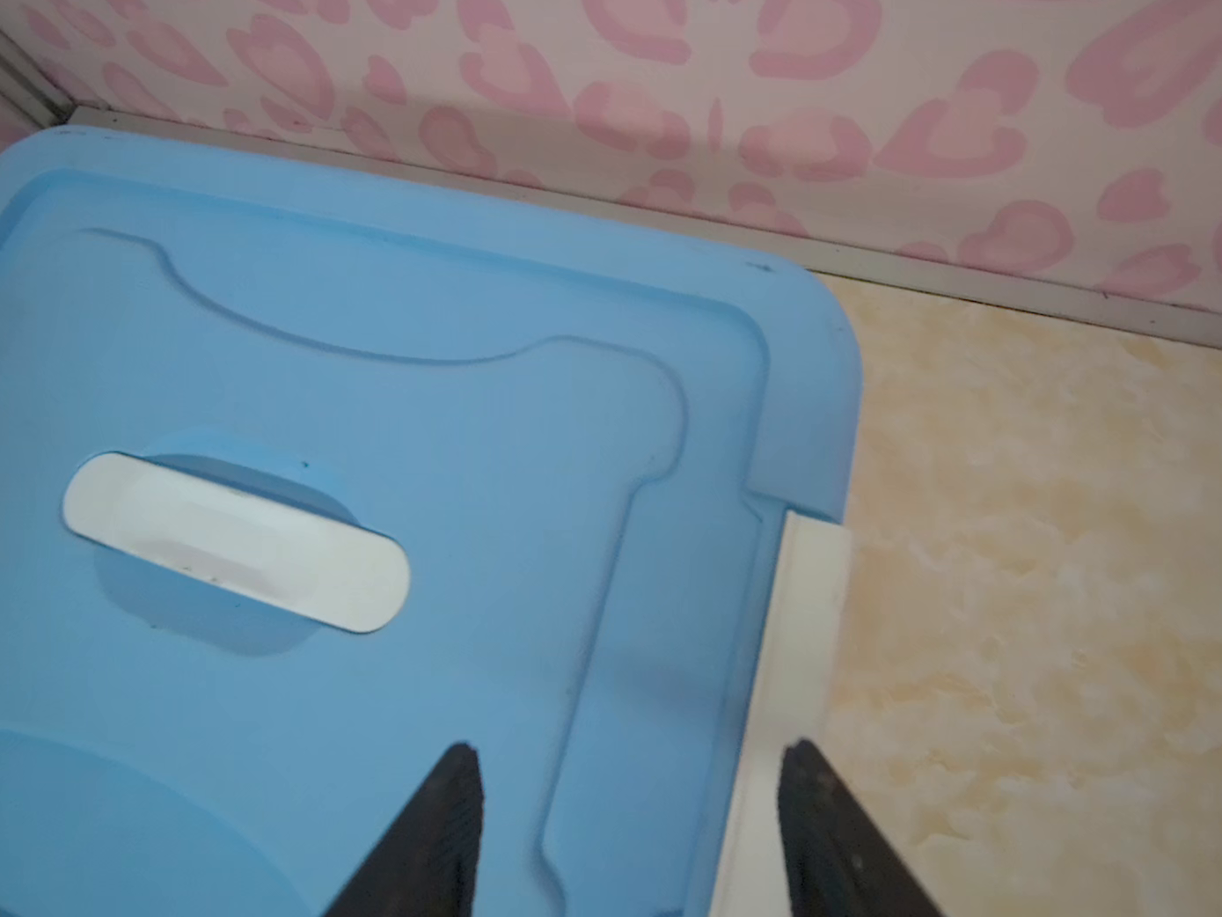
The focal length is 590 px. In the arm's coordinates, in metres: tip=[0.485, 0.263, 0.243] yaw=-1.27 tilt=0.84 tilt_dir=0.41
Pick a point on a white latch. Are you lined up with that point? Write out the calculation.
White latch: pixel (798, 641)
Spot straight below the gripper: (642, 746)
Gap right in the image ≈ 0.038 m
Gap up in the image ≈ 0.023 m
Image right, in the arm's axes = (cos(yaw), sin(yaw)) = (cos(-1.27), sin(-1.27)) = (0.296, -0.955)
Image up, in the arm's axes = (-sin(yaw), cos(yaw)) = (0.955, 0.296)
Move = gap right × image right + gap up × image up = 0.038 × (0.296, -0.955) + 0.023 × (0.955, 0.296) = (0.033, -0.029) m
New position = tip + move = (0.485, 0.263) + (0.033, -0.029) = (0.518, 0.234) m
Distance to move = √(0.033² + (-0.029)²) = 0.044 m
Lined up (within 0.02 m)? 0.044 ≥ 0.02, so no
